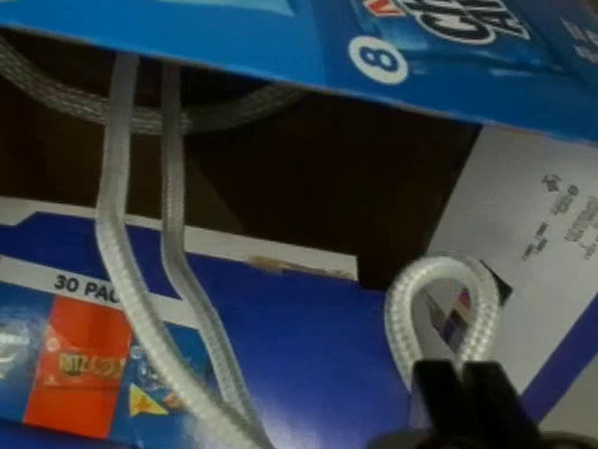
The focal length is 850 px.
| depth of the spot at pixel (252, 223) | 343 mm |
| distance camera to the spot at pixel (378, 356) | 298 mm |
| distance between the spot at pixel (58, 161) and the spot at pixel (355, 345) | 133 mm |
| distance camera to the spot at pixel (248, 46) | 187 mm |
